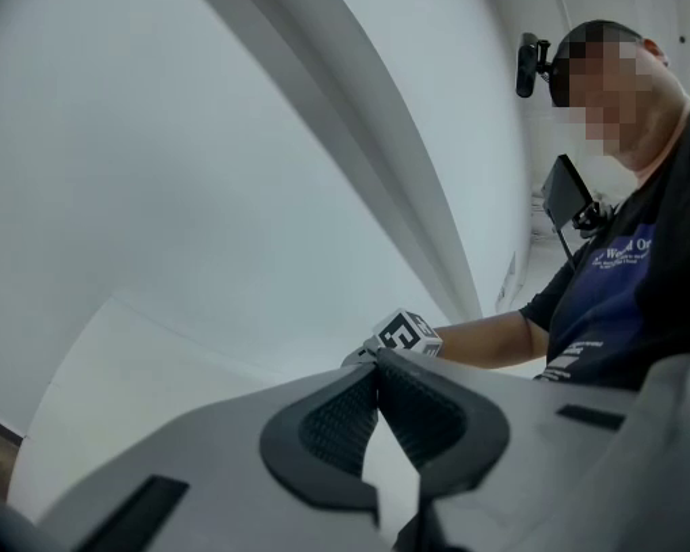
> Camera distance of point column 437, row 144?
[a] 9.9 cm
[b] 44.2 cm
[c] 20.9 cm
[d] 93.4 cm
[b]
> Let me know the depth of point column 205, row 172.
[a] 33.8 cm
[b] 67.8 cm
[a]
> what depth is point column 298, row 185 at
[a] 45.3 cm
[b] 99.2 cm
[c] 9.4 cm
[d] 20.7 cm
[a]
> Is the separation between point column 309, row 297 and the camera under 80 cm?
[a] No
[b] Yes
[b]
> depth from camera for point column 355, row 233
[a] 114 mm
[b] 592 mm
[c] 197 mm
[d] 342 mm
[b]
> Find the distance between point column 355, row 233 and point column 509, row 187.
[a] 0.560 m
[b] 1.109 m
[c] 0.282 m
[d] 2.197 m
[b]
